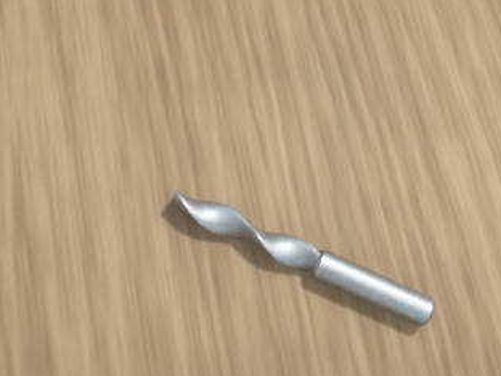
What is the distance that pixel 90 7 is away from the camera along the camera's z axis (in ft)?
0.855

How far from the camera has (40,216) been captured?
23.2 cm

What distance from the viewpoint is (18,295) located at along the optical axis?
0.731ft

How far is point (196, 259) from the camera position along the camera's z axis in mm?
235

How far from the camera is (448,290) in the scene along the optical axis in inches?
9.66

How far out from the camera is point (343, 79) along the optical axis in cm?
26.7

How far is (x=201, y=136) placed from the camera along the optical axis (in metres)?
0.250

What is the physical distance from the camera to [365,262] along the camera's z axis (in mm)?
244

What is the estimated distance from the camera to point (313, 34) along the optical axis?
272 millimetres
